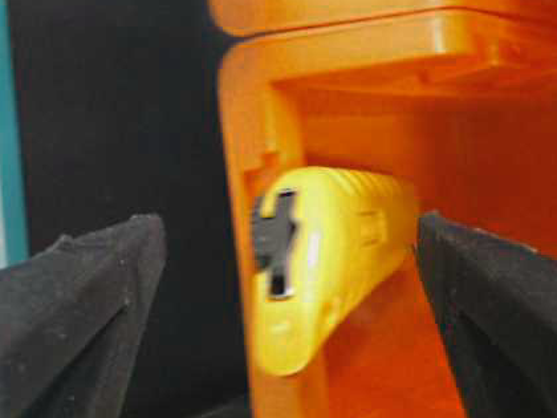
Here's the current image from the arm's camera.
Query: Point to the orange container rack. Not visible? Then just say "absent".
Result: (419, 25)
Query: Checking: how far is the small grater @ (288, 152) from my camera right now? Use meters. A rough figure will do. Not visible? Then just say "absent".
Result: absent
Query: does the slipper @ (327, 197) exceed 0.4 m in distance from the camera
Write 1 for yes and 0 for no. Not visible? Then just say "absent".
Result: absent
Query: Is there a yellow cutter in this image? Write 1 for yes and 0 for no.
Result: 1
